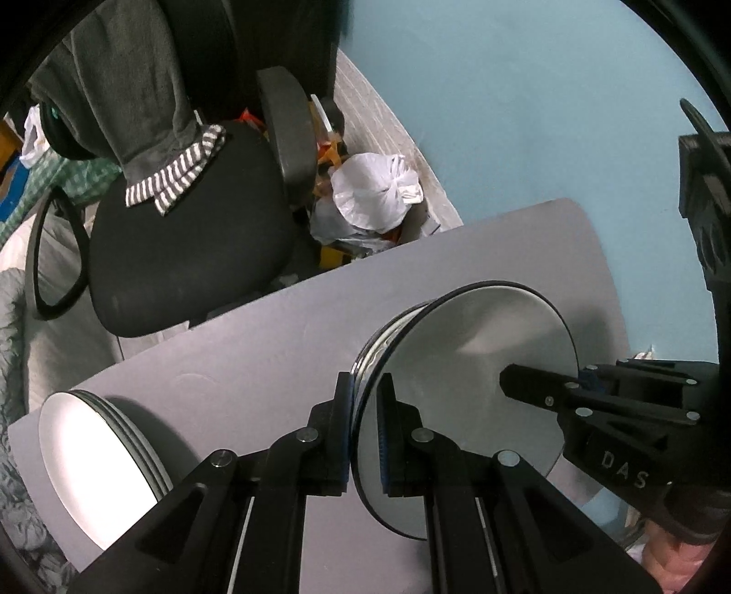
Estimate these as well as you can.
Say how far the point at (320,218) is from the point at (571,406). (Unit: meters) 0.641
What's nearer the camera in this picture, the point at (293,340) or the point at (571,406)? point at (571,406)
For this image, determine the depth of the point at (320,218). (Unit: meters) 0.644
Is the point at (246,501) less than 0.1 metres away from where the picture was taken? Yes.
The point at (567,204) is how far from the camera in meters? 0.251
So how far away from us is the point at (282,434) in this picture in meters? 0.187
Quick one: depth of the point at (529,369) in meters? 0.121
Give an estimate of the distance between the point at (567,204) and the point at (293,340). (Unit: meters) 0.330
